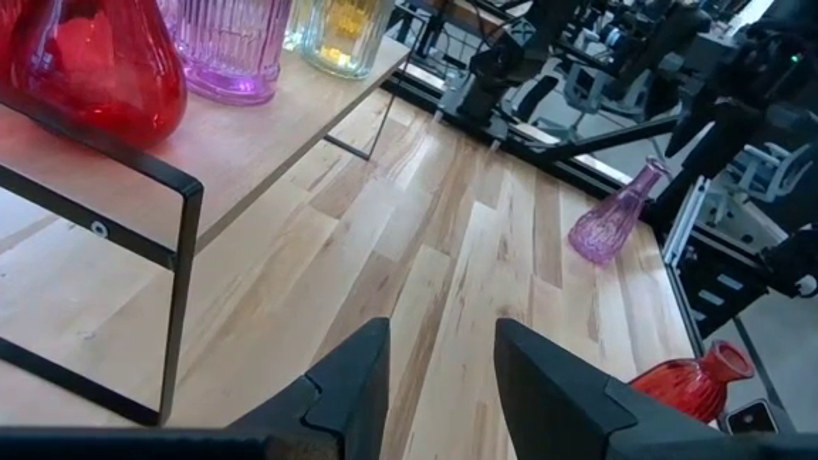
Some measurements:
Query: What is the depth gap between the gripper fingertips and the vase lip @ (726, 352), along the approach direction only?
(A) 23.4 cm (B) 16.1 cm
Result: A
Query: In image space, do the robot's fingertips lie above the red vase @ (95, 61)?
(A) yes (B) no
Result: B
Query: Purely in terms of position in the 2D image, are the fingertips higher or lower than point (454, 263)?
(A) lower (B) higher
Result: A
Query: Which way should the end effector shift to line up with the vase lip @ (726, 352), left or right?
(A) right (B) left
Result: A
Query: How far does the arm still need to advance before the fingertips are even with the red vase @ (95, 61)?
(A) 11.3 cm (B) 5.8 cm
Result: A
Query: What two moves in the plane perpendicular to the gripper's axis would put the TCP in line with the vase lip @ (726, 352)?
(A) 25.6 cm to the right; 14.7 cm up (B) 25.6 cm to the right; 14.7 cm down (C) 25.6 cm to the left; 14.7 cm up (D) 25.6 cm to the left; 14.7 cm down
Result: B
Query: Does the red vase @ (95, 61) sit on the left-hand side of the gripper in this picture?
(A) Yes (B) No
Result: A
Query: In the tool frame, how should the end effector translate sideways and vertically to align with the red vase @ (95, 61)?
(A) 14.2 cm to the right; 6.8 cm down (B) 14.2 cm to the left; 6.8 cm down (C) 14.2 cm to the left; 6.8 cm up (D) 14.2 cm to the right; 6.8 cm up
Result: C
